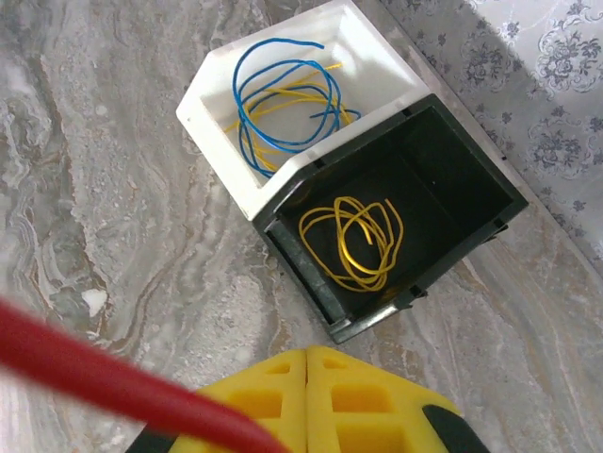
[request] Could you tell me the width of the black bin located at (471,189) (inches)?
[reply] Roughly 4.7 inches.
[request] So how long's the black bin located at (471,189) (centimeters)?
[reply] Around 18.2 centimeters long.
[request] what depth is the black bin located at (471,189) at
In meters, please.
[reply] 0.314 meters.
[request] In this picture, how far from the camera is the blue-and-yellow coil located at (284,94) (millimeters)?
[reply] 367 millimeters.
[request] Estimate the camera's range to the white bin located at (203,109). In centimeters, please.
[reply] 31.0 centimeters, roughly.
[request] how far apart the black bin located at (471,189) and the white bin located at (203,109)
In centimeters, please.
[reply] Close to 23.8 centimeters.
